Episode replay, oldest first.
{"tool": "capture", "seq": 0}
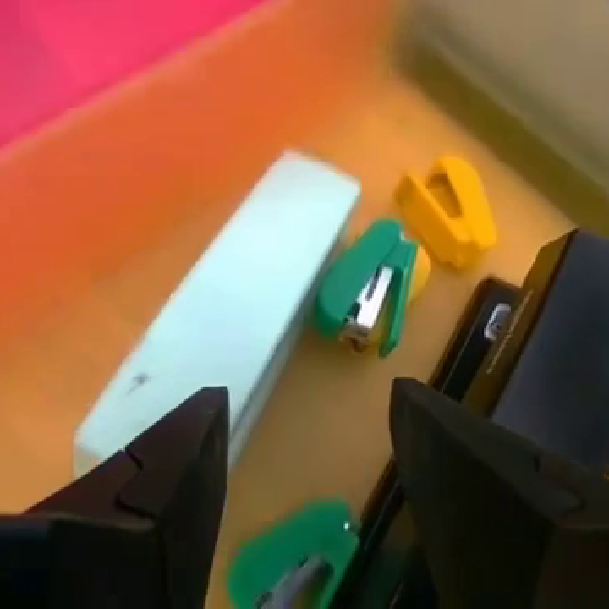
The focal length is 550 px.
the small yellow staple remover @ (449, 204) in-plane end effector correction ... 0.062 m to the right and 0.020 m up
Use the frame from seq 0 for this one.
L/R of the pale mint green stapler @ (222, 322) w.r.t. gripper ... left
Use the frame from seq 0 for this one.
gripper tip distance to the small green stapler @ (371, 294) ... 0.064 m
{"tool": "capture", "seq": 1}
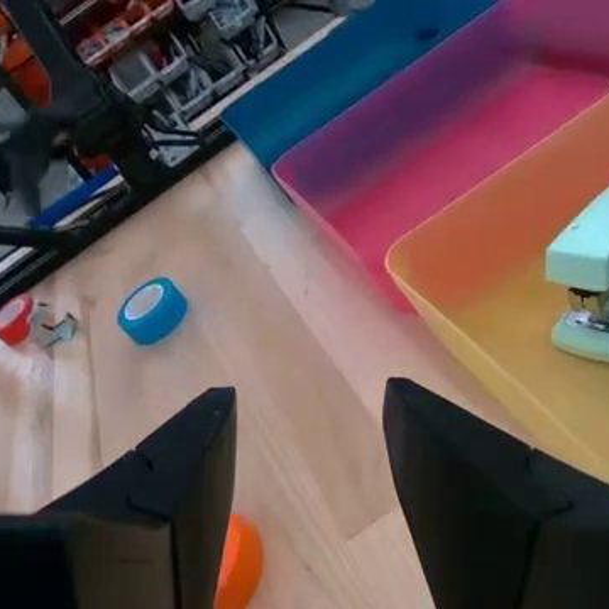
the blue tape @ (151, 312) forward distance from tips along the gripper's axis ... 0.355 m
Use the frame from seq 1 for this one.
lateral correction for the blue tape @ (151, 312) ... left
